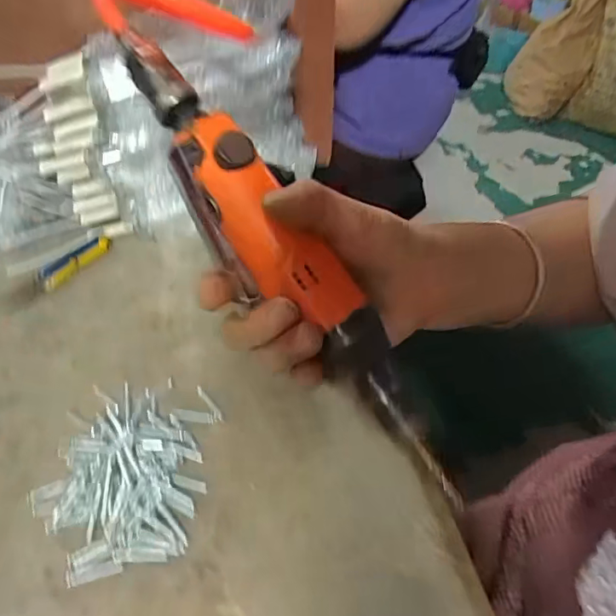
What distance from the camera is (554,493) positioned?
0.42 meters

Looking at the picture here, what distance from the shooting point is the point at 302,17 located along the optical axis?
421mm

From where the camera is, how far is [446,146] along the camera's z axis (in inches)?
87.09

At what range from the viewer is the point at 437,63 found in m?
0.92

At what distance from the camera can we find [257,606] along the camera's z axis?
236 millimetres

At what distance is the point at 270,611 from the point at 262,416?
4.16 inches

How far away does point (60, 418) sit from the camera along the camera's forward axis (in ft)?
0.99

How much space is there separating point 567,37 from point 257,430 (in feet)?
8.41

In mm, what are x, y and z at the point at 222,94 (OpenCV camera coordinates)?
(-61, -152, 360)

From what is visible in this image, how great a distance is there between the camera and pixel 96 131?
36.5 centimetres

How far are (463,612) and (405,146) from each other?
918mm

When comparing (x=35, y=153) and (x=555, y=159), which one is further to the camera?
(x=555, y=159)

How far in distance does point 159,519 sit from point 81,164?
0.893 ft

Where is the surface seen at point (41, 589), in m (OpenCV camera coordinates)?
(-0.133, 0.140, 0.240)

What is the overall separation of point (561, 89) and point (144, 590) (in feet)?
8.58

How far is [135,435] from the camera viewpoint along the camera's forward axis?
289 millimetres

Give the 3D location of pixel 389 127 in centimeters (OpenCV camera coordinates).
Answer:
(15.0, -33.2, 94.2)

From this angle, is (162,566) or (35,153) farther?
(35,153)

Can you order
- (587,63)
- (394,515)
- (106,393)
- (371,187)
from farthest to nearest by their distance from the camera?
1. (587,63)
2. (371,187)
3. (106,393)
4. (394,515)

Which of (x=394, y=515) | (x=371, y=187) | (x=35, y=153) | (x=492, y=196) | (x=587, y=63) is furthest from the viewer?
(x=587, y=63)

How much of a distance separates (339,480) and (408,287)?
11.4 centimetres

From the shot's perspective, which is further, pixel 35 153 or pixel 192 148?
pixel 35 153

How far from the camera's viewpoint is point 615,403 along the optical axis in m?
1.26
